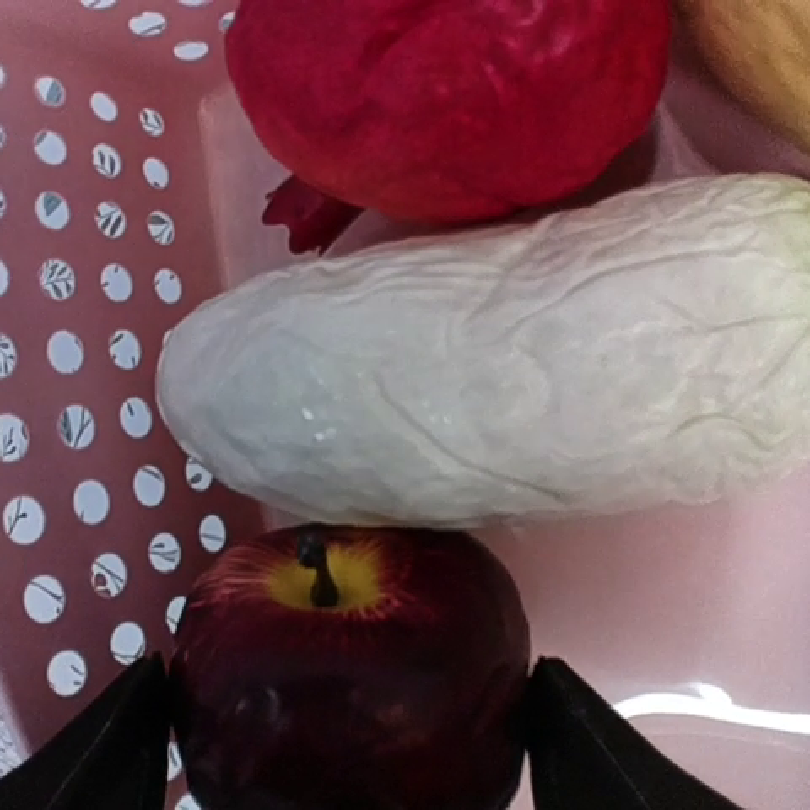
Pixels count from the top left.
Cropping slivers off the image's lower edge, which object is lost sooner, the dark red apple or the red fruit at (446,86)? Return JSON. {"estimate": "the dark red apple"}
If the pink basket at (48,340) is the target, which direction of camera turn would worsen the aim, right or left? Return JSON. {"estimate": "right"}
Should someone behind the camera, looking the same way, grab the pink basket at (48,340) with their left or right hand if they want to reach across their body? Return JSON. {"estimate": "right"}
